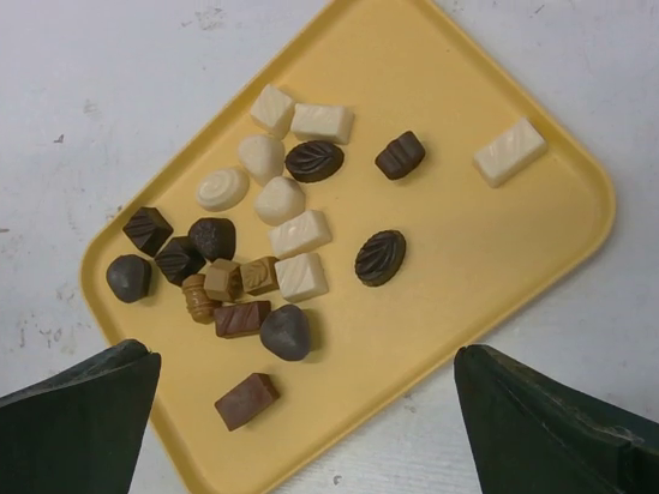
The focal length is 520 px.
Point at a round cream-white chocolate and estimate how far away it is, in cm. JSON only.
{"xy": [221, 194], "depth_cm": 34.3}
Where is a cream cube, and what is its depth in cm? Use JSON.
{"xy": [517, 146], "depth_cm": 27.4}
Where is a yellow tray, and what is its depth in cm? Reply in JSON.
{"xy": [383, 59], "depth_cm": 32.2}
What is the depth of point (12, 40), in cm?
46.0
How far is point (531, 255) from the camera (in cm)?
27.9
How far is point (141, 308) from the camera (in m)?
0.374
